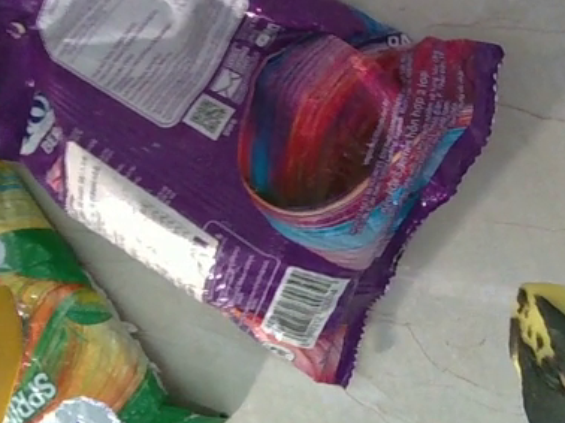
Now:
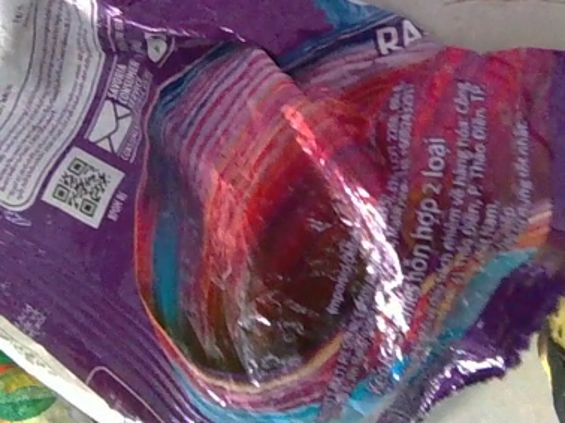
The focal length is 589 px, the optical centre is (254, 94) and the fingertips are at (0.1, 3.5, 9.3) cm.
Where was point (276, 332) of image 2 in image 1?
[332, 179]
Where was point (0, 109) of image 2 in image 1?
[157, 69]
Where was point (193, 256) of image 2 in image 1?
[281, 147]
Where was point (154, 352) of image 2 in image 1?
[249, 208]
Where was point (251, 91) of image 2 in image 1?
[331, 53]
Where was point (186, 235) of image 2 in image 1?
[275, 138]
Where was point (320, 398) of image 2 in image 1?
[353, 216]
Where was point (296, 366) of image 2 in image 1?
[342, 197]
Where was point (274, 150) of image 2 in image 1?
[342, 80]
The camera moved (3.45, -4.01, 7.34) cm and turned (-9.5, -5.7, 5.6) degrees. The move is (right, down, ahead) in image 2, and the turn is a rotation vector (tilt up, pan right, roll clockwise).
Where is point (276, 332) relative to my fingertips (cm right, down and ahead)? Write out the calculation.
In image 1: (332, 179)
Lens distortion: small
With the camera's turn undone = (332, 179) rotated by (9.5, 5.7, -5.6) degrees = (395, 71)
Disparity in y = 71 - 332 = -261 px
Pixels from centre = 71 - 94 = -23 px
Depth = (focal length * move down - pixels from centre * move ahead) / disparity = (589 * (-4.01) - (-23) * 7.34) / (-261) = (-2361.89 - (-168.82)) / (-261) = -2193.07 / (-261) = 8.4 cm
Right of the camera = (x - centre x) * depth / focal length = (276 - 254) * 8.4 / 589 = 0.3 cm
Down from the camera = (y - centre y) * depth / focal length = (332 - 94) * 8.4 / 589 = 3.4 cm
From the fingertips = (right, down, depth) - fingertips = (0.3, 3.4, 8.4) - (0.1, 3.5, 9.3) = (0.2, -0.1, -0.9) cm
Between the fingers? yes
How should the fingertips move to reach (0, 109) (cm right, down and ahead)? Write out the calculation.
In image 1: (157, 69)
Lens distortion: small
With the camera's turn undone = (157, 69) rotated by (9.5, 5.7, -5.6) degrees = (208, -23)
Disparity in x = 208 - 0 = 208 px
Pixels from centre = 208 - 254 = -46 px
Depth = (focal length * move right - pixels from centre * move ahead) / disparity = (589 * 3.45 - (-46) * 7.34) / 208 = (2032.05 - (-337.64)) / 208 = 2369.69 / 208 = 11.4 cm
Right of the camera = (x - centre x) * depth / focal length = (0 - 254) * 11.4 / 589 = -4.9 cm
Down from the camera = (y - centre y) * depth / focal length = (109 - 94) * 11.4 / 589 = 0.3 cm
From the fingertips = (right, down, depth) - fingertips = (-4.9, 0.3, 11.4) - (0.1, 3.5, 9.3) = (-5.0, -3.2, 2.1) cm
Between the fingers? no
